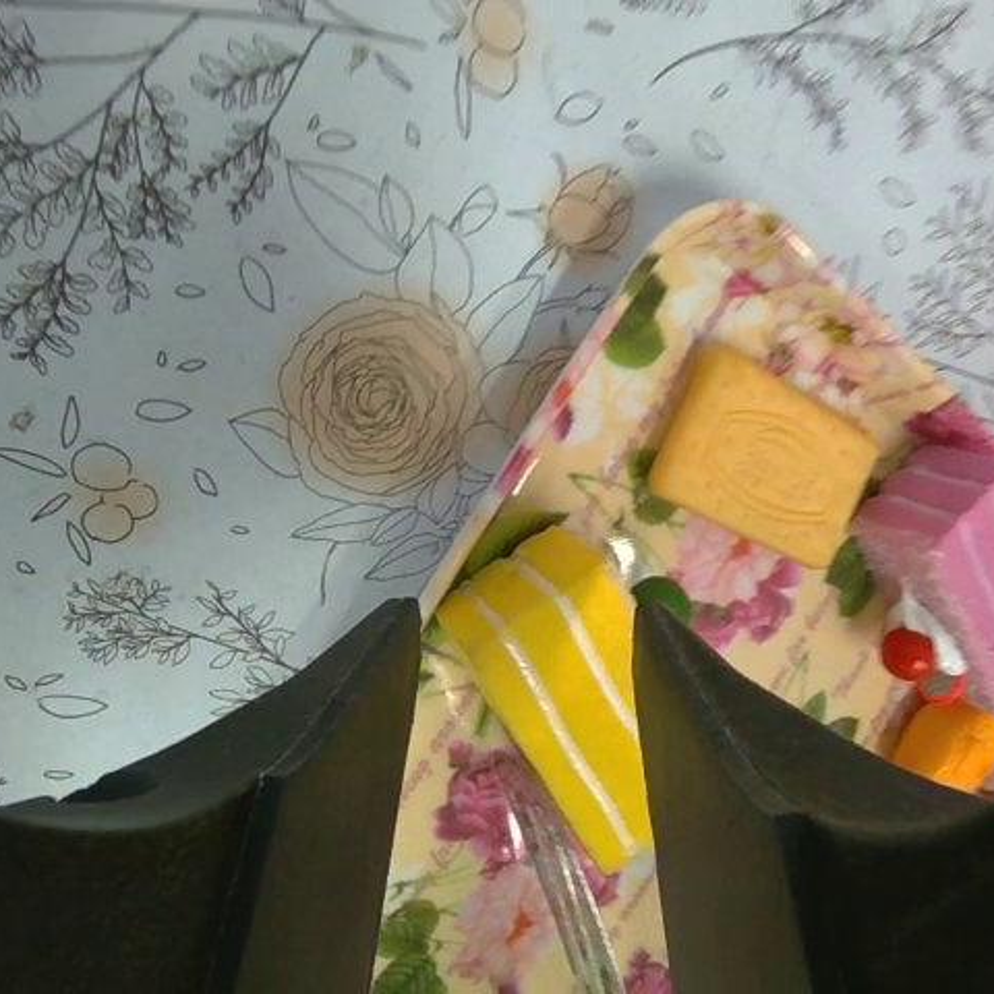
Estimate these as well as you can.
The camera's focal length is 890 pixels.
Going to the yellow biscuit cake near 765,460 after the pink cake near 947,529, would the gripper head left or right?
left
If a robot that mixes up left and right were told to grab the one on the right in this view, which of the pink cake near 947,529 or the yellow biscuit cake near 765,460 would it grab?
the yellow biscuit cake
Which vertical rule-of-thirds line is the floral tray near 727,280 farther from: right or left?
left
